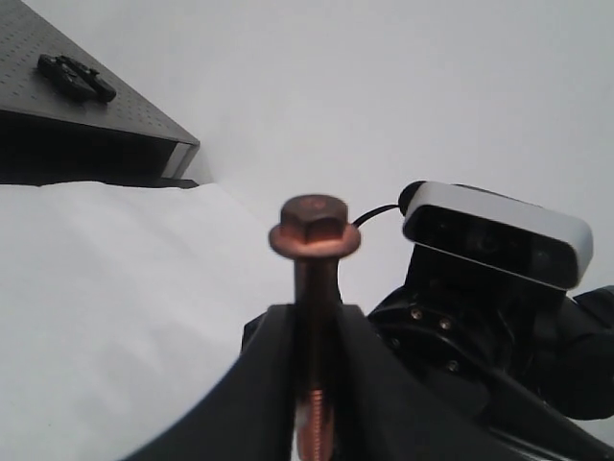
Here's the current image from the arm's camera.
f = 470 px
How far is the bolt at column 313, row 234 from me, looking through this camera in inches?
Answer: 3.8
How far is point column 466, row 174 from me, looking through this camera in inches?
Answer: 27.8
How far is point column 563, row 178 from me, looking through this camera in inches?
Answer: 26.3
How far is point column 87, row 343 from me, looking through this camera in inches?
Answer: 14.5
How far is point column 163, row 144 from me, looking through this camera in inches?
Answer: 29.7
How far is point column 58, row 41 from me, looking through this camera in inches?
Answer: 32.9
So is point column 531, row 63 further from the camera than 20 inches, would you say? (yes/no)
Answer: yes
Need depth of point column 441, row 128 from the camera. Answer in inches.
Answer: 28.0
